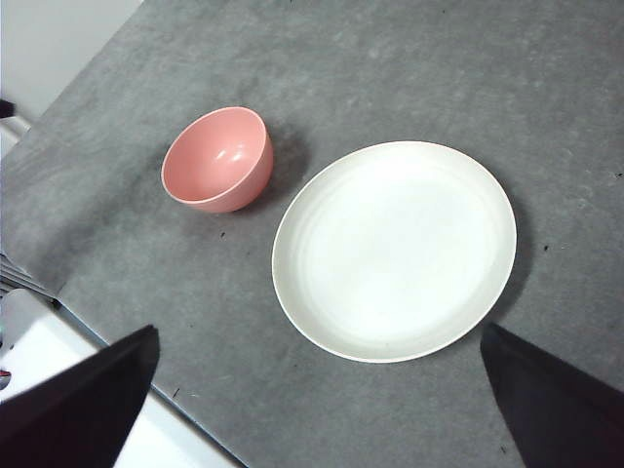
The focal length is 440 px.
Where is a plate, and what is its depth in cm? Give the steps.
Location: (395, 249)
Edge pixels: (272, 252), (515, 252)
Apparent span = 515 - 272 = 243 px
Real span ≈ 19.8 cm
Depth = focal length × real span / apparent span = 440 × 19.8 / 243 = 35.9 cm
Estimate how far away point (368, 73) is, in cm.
49.7
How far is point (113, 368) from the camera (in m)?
0.10
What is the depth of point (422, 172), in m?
0.40
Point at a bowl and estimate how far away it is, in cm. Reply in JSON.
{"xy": [216, 159], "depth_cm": 50.0}
